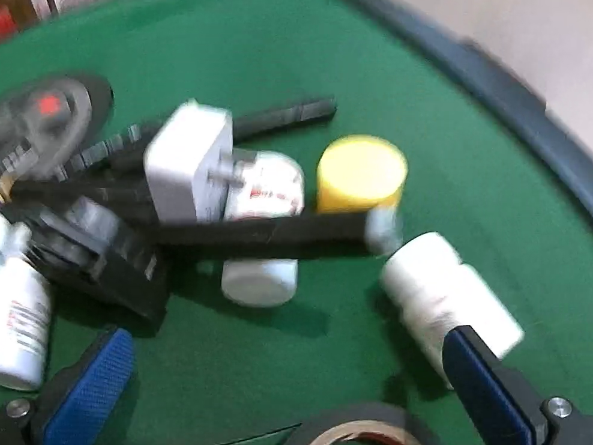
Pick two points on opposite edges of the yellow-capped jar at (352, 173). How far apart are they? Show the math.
Real size ≈ 4.2 cm
Edges: (316, 173), (407, 173)
Size in pixels = 407 − 316 = 91 px
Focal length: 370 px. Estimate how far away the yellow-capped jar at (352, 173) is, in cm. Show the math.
Depth = focal length × real size ÷ size in pixels = 370 × 4.2 ÷ 91 = 17.1 cm
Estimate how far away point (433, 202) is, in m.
0.19
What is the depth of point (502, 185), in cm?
19.9
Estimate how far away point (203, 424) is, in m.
0.12
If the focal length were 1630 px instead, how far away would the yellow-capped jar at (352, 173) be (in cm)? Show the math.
Depth = focal length × real size ÷ size in pixels = 1630 × 4.2 ÷ 91 = 75.2 cm
